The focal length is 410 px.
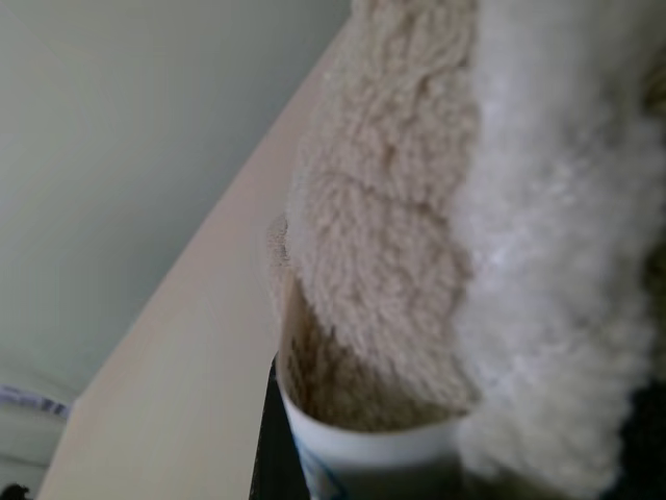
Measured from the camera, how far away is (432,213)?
6.7 cm

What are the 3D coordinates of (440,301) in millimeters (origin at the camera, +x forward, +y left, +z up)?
(65, -18, -8)

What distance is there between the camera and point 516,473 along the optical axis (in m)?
0.06

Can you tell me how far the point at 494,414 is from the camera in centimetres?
6.5

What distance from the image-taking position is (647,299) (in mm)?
60

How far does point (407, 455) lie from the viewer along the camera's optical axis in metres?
0.06

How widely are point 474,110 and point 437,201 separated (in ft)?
0.05

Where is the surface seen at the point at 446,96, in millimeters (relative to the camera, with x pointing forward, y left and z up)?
(65, -19, 24)

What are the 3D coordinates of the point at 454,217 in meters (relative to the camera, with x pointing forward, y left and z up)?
(0.066, -0.021, 0.005)

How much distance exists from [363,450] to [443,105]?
0.06m

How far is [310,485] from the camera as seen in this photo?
0.07 metres

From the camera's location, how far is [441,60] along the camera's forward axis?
6.5 cm

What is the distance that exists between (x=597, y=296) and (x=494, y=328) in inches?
0.59

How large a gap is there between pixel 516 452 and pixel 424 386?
0.055ft

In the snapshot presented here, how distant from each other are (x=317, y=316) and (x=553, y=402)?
3.8 centimetres

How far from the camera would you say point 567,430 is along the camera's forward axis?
5.9 centimetres

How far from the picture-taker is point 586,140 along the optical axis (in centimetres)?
5.7

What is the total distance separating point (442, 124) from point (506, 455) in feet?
0.17
